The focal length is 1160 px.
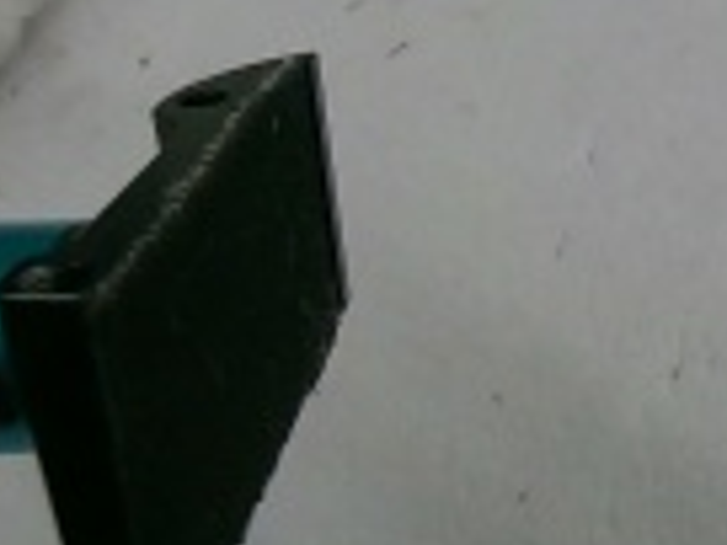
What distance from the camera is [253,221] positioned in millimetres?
99

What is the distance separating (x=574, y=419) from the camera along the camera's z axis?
0.16m

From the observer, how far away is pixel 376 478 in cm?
16.3

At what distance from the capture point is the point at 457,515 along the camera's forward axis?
0.518 feet

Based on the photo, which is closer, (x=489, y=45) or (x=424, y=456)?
(x=424, y=456)

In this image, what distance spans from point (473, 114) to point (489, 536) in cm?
7.4

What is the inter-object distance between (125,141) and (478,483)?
0.284 feet

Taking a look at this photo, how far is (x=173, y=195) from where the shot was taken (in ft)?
0.29

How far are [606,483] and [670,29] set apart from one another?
0.284ft

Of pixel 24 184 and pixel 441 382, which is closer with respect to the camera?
pixel 441 382

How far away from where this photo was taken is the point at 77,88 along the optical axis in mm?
215

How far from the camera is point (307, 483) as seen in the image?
16.5 cm

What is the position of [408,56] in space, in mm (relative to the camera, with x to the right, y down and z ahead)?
(8, -38, 206)

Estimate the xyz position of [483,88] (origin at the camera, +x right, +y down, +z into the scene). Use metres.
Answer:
(0.021, -0.032, 0.199)

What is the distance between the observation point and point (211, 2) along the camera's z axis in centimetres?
22.2

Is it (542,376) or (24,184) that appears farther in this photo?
(24,184)

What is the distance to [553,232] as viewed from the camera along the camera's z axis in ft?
0.59

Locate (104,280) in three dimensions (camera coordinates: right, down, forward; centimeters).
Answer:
(-1.6, 0.0, 8.0)

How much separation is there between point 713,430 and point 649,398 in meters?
0.01

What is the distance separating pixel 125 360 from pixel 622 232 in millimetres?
111

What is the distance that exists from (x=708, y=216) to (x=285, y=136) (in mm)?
92
